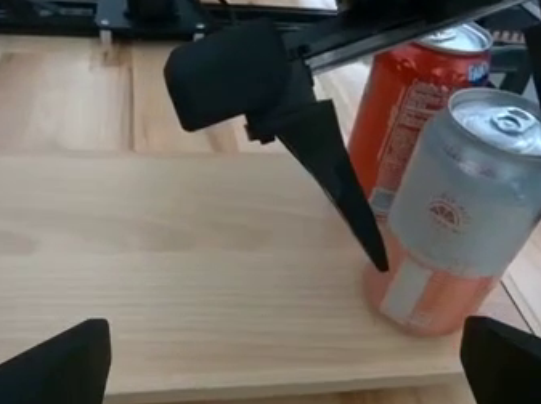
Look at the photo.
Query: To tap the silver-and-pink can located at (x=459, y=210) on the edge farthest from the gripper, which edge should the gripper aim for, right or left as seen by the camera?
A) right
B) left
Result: A
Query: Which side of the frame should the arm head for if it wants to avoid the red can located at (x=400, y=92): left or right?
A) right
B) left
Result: B
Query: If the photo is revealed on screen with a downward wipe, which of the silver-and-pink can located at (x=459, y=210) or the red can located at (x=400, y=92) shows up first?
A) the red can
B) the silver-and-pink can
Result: A
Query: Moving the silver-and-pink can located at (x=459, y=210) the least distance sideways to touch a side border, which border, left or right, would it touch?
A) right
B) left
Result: A
